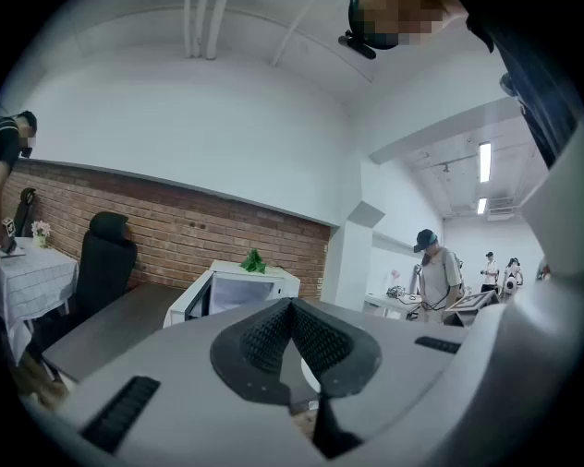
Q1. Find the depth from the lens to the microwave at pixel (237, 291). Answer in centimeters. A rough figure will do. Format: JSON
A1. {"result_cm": 77}

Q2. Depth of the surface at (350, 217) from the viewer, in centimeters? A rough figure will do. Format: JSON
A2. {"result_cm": 117}

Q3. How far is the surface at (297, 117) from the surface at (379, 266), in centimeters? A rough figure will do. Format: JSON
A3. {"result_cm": 204}

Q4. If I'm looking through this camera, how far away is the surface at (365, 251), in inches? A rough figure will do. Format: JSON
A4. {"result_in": 50}

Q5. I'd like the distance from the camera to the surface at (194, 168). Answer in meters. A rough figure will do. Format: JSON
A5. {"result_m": 0.71}

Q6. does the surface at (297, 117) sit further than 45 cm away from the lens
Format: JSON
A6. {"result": true}

